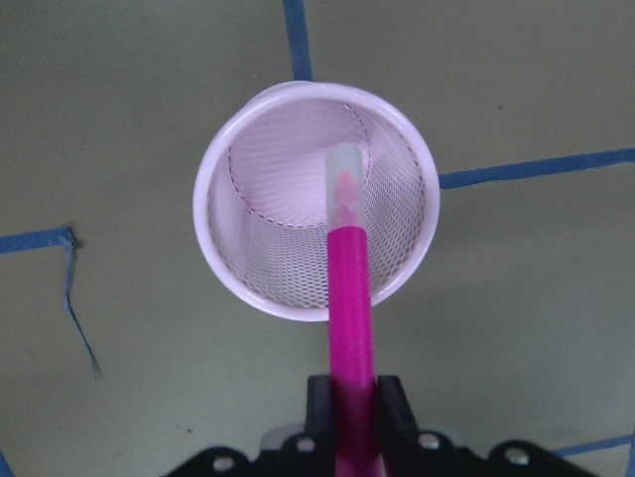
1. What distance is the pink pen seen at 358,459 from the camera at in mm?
about 137 mm
